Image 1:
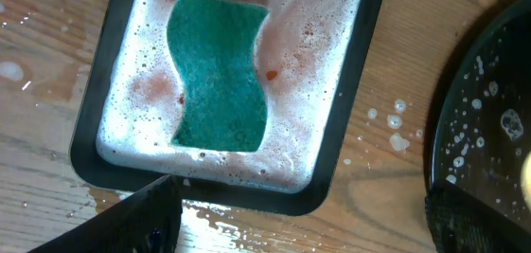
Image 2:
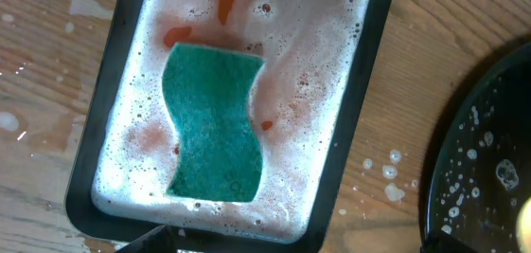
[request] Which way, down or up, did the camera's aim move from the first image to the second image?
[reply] up
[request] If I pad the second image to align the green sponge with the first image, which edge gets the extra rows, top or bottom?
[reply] bottom
